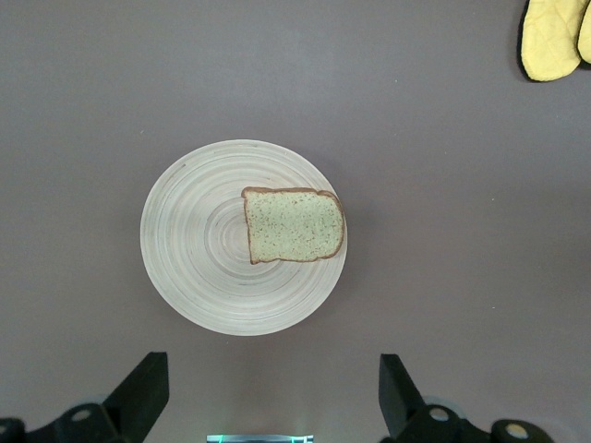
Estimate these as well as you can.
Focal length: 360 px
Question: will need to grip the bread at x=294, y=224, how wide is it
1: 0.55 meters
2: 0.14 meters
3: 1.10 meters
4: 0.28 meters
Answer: 2

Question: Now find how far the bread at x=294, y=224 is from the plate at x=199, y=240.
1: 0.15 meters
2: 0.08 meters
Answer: 1

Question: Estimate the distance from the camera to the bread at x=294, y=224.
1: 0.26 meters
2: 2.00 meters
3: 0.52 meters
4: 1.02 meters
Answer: 3

